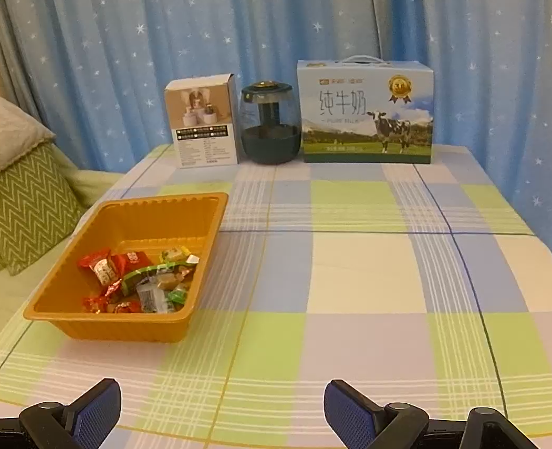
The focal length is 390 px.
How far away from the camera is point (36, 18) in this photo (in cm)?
119.4

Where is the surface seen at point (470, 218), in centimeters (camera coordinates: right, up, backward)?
(32.9, 2.1, -60.9)

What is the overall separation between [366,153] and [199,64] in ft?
2.017

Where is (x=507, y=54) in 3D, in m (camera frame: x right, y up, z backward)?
(0.563, 0.427, -0.767)

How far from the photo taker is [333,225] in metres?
0.614

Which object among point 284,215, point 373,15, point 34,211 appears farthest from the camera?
point 34,211

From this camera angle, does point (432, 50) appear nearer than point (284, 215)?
No

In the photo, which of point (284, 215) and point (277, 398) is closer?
point (277, 398)

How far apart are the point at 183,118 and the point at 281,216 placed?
12.94 inches

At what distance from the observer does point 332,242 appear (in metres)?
0.575

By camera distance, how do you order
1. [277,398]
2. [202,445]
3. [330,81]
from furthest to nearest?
[330,81] > [277,398] > [202,445]

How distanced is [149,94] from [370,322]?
1090 mm

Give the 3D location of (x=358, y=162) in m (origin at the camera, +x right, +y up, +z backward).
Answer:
(0.175, 0.134, -0.818)

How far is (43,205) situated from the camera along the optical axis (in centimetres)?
122.3

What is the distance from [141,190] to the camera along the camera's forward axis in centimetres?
78.0

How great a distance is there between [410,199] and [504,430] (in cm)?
63.6

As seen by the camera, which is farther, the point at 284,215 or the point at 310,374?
the point at 284,215

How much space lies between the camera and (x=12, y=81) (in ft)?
4.489

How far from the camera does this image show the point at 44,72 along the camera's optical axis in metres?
1.319

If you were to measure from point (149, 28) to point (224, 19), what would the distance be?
26.3cm

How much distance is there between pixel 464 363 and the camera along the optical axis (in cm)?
37.3

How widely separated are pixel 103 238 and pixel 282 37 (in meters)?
0.743

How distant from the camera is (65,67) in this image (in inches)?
52.33
